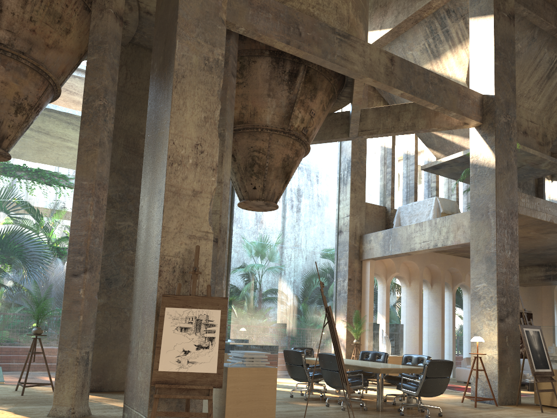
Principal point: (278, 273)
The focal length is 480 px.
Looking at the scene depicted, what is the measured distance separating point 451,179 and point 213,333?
1341 cm

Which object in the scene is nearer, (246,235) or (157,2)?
(157,2)

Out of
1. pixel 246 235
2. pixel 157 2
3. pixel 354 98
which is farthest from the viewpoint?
pixel 246 235

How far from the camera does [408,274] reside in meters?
14.6

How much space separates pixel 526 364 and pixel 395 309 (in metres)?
41.6

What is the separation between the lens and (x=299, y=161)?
9615 mm

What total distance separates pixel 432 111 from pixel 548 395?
20.5ft

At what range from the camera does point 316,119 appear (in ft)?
30.5

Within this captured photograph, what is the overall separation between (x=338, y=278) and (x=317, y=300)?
142 ft

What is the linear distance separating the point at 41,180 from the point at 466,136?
36125 millimetres

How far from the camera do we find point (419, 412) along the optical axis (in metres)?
7.75

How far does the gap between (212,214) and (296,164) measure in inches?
111

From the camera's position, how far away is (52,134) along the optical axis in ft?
142

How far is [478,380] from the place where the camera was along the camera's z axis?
9475mm

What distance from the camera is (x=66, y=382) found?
6.10 metres

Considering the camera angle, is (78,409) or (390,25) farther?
(390,25)

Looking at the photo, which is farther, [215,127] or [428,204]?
[428,204]

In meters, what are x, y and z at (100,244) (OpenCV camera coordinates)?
(-2.43, -0.40, 6.53)

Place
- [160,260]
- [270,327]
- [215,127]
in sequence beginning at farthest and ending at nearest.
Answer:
[270,327] > [215,127] > [160,260]

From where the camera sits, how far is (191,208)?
5562 millimetres

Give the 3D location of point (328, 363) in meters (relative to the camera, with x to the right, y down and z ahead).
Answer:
(0.82, 1.47, 7.80)

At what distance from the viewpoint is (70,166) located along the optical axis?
47.4m

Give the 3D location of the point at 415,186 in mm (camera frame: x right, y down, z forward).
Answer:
(4246, -2690, 14836)
